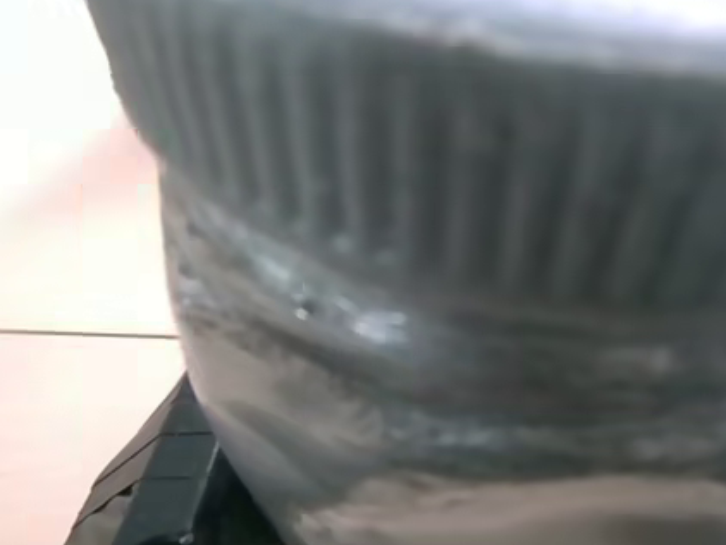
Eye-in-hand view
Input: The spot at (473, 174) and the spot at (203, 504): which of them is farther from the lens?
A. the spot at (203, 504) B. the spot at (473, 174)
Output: A
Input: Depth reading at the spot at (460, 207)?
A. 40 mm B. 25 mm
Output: A
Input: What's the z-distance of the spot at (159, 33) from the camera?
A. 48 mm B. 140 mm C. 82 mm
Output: A
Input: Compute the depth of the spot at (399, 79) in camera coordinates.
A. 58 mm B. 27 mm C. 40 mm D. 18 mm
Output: C
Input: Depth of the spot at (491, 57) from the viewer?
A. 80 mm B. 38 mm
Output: B
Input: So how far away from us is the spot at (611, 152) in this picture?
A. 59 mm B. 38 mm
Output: B
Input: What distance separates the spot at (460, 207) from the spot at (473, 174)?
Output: 2 mm.
